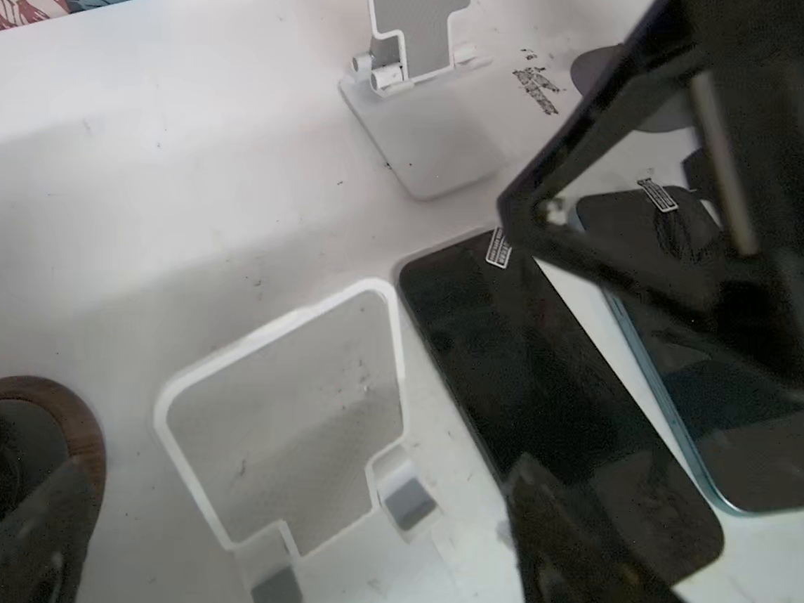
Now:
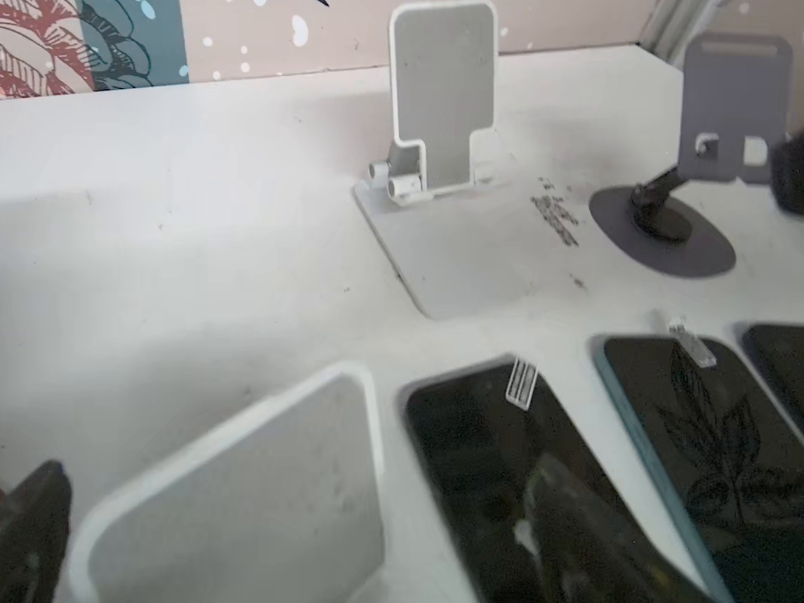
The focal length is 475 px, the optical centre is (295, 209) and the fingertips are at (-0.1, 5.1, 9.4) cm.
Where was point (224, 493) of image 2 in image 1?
[267, 373]
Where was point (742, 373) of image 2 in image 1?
[706, 214]
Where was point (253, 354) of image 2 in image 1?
[261, 251]
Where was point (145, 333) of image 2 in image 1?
[162, 245]
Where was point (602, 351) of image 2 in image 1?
[574, 210]
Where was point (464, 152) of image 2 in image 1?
[443, 37]
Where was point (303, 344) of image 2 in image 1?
[305, 237]
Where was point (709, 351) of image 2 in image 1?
[672, 199]
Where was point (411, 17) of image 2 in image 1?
out of view
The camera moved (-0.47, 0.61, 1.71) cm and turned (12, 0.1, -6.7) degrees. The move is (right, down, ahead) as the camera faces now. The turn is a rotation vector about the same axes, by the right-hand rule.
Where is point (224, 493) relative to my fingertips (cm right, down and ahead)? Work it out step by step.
Same point in image 1: (267, 373)
Lens distortion: small, but non-square pixels can throw off triangulation
Depth ~ 8.6 cm
Right of the camera ~ -1.3 cm
Down from the camera ~ 4.8 cm
Offset = (right, down, depth) - fingertips = (-1.3, 4.8, 8.6) - (-0.1, 5.1, 9.4) = (-1.2, -0.3, -0.8) cm
If I closed now, would that point be between the fingertips? yes
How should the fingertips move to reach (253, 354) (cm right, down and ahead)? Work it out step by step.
Same point in image 1: (261, 251)
Lens distortion: small
Corrected for the turn = (261, 251) rotated by (-12, -0.1, 6.7) degrees = (248, 350)
Shift in x = 248 - 253 = -5 px, too small to triangulate
Depth ~ 23.8 cm
Right of the camera ~ -2.1 cm
Down from the camera ~ 6.8 cm
Offset = (right, down, depth) - fingertips = (-2.1, 6.8, 23.8) - (-0.1, 5.1, 9.4) = (-2.0, 1.7, 14.4) cm
If I closed now, would that point be between the fingertips? no
